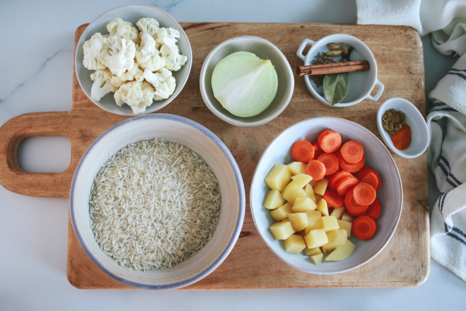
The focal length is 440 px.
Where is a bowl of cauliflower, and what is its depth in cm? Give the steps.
Pixel: (133, 59)
Endpoints: (77, 77), (188, 42)
Size in pixels = √((188 - 77)² + (77 - 42)²) = 116 px
Real size ≈ 13.1 cm
Distance from the camera = focal length · real size / size in pixels = 440 · 13.1 / 116 = 49.7 cm
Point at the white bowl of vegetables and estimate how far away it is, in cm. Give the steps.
Pixel: (324, 196)
Endpoints: (324, 272), (328, 118)
Size in pixels = √((328 - 324)² + (272 - 118)²) = 154 px
Real size ≈ 18.0 cm
Distance from the camera = focal length · real size / size in pixels = 440 · 18.0 / 154 = 51.4 cm
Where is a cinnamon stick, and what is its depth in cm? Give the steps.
Pixel: (333, 68)
Endpoints: (296, 71), (368, 65)
Size in pixels = √((368 - 296)² + (71 - 65)²) = 72 px
Real size ≈ 8.9 cm
Distance from the camera = focal length · real size / size in pixels = 440 · 8.9 / 72 = 54.4 cm
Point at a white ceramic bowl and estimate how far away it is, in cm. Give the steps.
Pixel: (191, 141)
Endpoints: (110, 128), (215, 267)
Size in pixels = √((215 - 110)² + (267 - 128)²) = 174 px
Real size ≈ 19.4 cm
Distance from the camera = focal length · real size / size in pixels = 440 · 19.4 / 174 = 49.1 cm
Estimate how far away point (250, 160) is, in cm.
54.6
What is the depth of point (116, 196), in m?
0.512
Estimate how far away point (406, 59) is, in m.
0.572
